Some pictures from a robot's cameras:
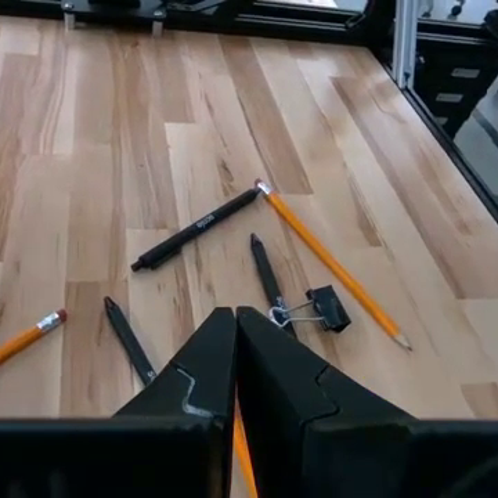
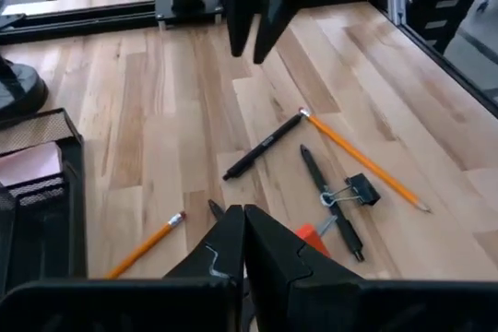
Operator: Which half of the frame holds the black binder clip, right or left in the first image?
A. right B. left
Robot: A
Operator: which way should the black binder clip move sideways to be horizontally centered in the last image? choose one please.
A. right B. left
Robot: B
